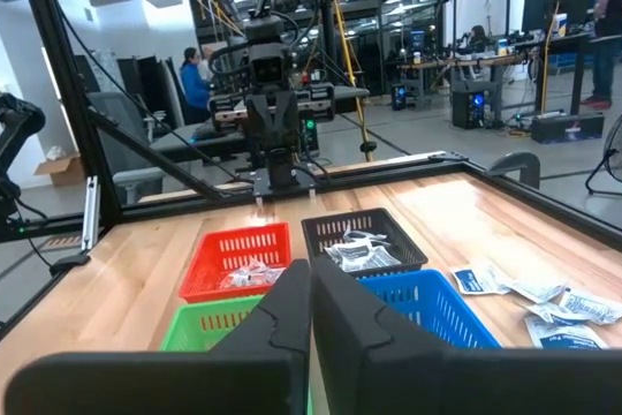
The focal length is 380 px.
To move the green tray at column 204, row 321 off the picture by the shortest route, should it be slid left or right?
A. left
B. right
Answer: A
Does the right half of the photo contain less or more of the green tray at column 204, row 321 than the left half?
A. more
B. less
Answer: B
